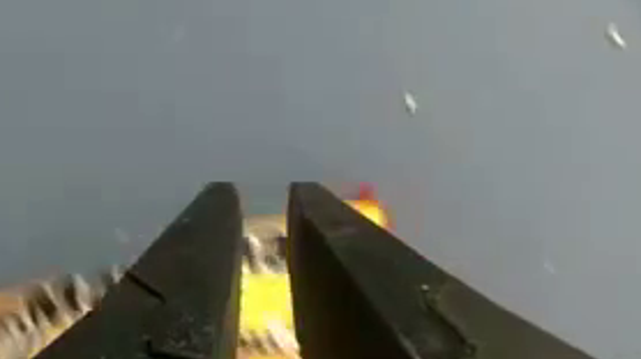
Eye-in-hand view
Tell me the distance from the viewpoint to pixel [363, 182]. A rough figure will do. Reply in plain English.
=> Seen from the camera, pixel [363, 182] lies at a depth of 0.24 metres.
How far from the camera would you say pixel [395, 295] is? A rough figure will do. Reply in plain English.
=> As far as I can tell, pixel [395, 295] is 0.07 metres from the camera.
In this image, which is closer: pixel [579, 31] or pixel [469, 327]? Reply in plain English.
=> Of pixel [579, 31] and pixel [469, 327], the one in front from the camera's view is pixel [469, 327].
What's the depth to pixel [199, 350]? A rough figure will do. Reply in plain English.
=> The depth of pixel [199, 350] is 0.06 metres.
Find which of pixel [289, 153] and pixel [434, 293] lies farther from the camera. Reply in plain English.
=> Comparing pixel [289, 153] with pixel [434, 293], the object at greater depth is pixel [289, 153].
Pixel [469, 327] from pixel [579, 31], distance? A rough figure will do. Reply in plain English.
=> From pixel [469, 327] to pixel [579, 31] it is 0.24 metres.
